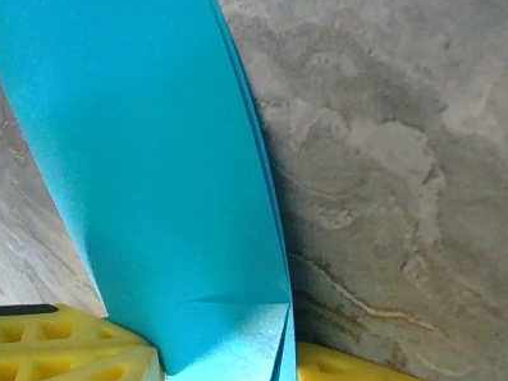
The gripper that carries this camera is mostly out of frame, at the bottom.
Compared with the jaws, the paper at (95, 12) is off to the left.
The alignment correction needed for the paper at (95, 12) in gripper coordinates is 3 centimeters to the left and 6 centimeters up.
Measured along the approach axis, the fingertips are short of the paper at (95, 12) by 4 centimeters.
